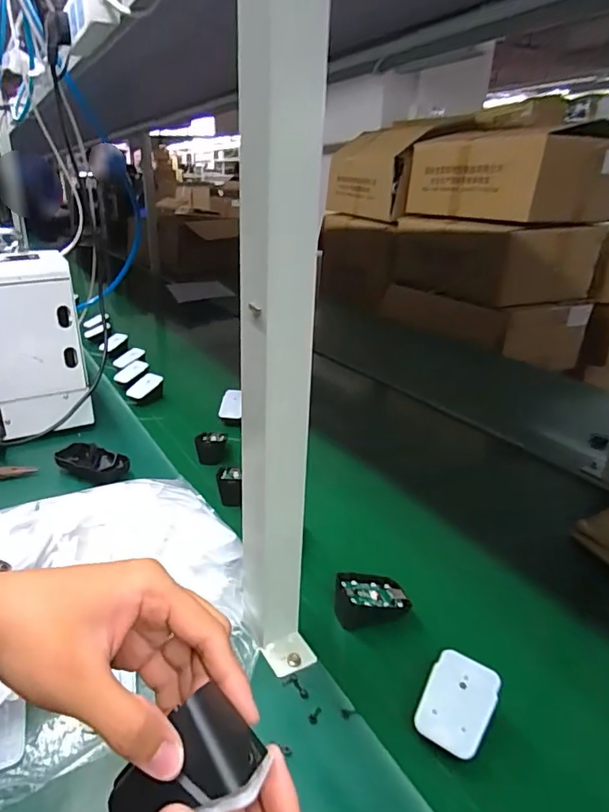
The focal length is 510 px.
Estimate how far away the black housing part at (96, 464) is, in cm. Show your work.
Edges: (57, 451), (127, 477)
Physical span ~ 10.6 cm
Span in the image = sqrt((127 - 57)**2 + (477 - 451)**2) = 75 px
Depth = focal length * physical span / span in the image = 510 * 10.6 / 75 = 72.1 cm
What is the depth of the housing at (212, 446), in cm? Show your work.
Edges: (210, 431), (211, 466)
Physical span ~ 5.1 cm
Span in the image = sqrt((211 - 210)**2 + (466 - 431)**2) = 35 px
Depth = focal length * physical span / span in the image = 510 * 5.1 / 35 = 74.3 cm
